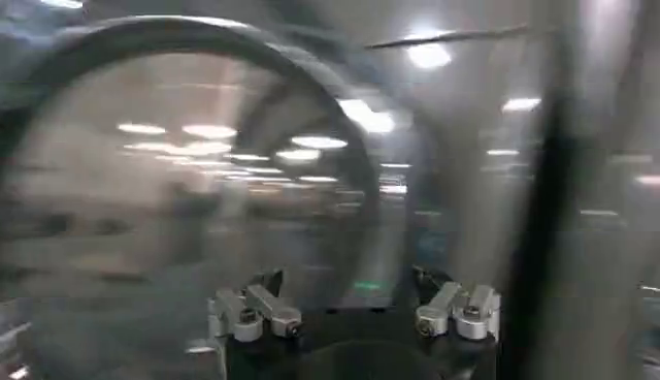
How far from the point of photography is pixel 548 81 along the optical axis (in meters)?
0.424

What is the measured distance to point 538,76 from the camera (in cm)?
42.7

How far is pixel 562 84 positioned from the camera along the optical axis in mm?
419
